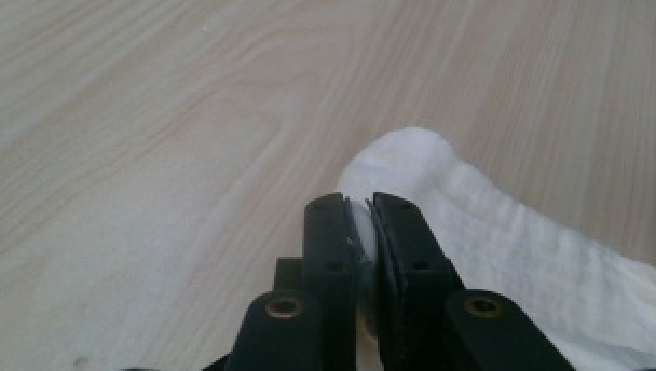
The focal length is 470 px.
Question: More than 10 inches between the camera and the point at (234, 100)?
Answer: no

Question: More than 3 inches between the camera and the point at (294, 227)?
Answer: yes

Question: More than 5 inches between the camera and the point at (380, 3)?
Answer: yes

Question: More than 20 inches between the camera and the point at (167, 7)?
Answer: no

